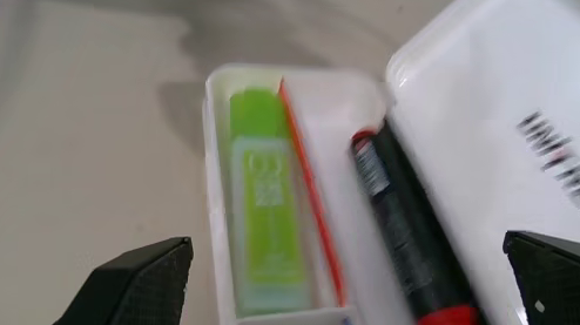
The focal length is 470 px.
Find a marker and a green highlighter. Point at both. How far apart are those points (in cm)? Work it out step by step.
Marker: at (443, 312), depth ≈ 15.5 cm
Green highlighter: at (265, 230), depth ≈ 16.6 cm
Gap across the image ≈ 6.6 cm
Depth gap = 16.6 - 15.5 = 1.1 cm
Distance = √(gap across the image² + depth gap²) = √(6.6² + 1.1²) = 6.7 cm
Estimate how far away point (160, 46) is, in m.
0.266
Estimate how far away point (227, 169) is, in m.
0.193
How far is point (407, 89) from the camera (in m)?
0.231
